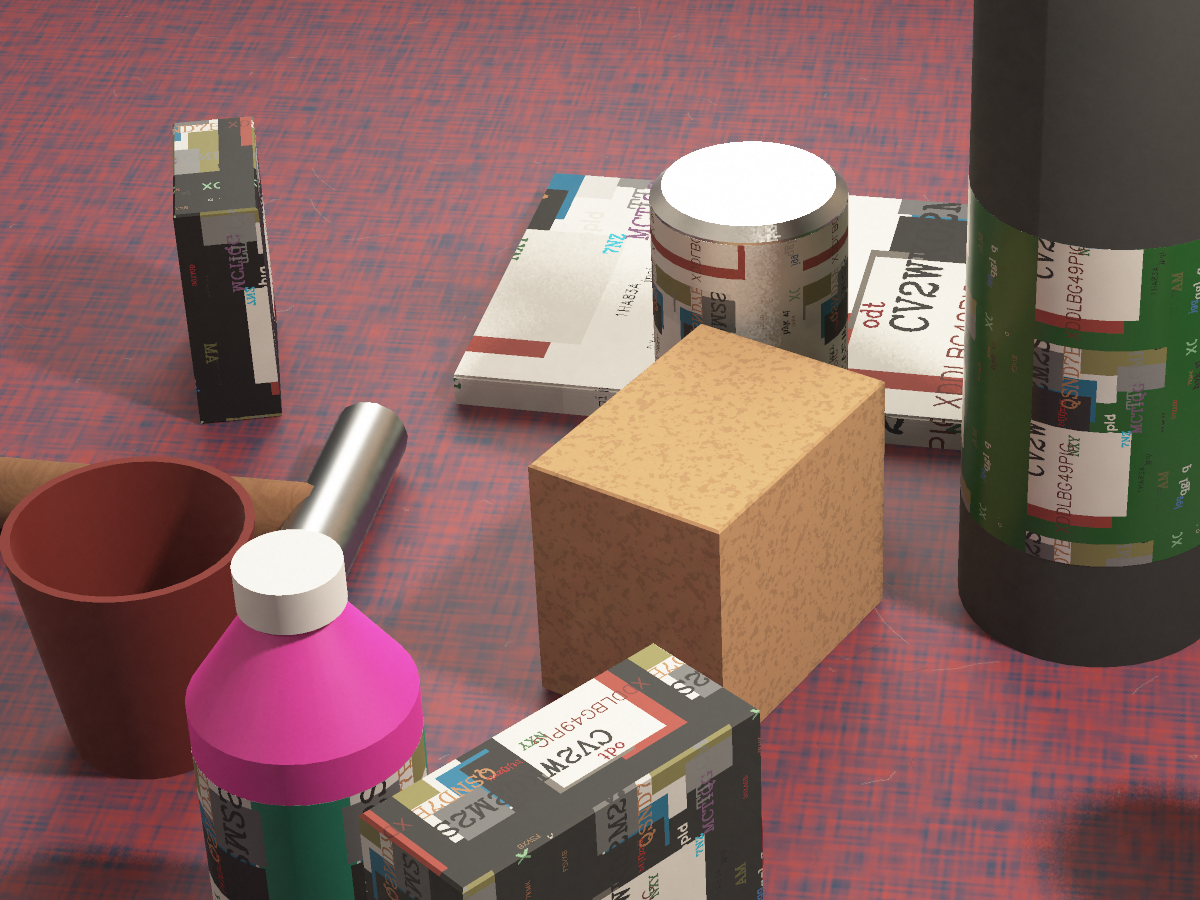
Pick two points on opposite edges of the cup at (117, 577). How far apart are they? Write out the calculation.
Real size ≈ 9.6 cm
Endpoints: (80, 755), (143, 457)
Apparent size = √((143 - 80)² + (755 - 457)²) = 305 px
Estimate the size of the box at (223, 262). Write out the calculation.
Real size ≈ 11.2 cm
Endpoints: (207, 120), (242, 419)
Apparent size = √((242 - 207)² + (419 - 120)²) = 301 px
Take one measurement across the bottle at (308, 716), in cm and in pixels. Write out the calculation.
Real size ≈ 6.3 cm
Endpoints: (189, 728), (421, 705)
Apparent size = √((421 - 189)² + (728 - 705)²) = 233 px
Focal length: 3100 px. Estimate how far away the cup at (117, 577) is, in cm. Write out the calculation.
Depth = focal length × real size / apparent size = 3100 × 9.6 / 305 = 97.6 cm
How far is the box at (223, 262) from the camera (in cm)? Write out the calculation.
Depth = focal length × real size / apparent size = 3100 × 11.2 / 301 = 115.3 cm
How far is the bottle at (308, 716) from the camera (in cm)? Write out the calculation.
Depth = focal length × real size / apparent size = 3100 × 6.3 / 233 = 83.8 cm
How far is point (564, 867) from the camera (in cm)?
68.2
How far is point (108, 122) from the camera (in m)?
1.346
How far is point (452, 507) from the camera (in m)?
1.089
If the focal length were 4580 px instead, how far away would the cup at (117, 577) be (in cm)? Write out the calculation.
Depth = focal length × real size / apparent size = 4580 × 9.6 / 305 = 144.2 cm
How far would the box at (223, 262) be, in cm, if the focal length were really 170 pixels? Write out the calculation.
Depth = focal length × real size / apparent size = 170 × 11.2 / 301 = 6.3 cm
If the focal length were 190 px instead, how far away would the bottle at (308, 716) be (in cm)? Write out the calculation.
Depth = focal length × real size / apparent size = 190 × 6.3 / 233 = 5.1 cm
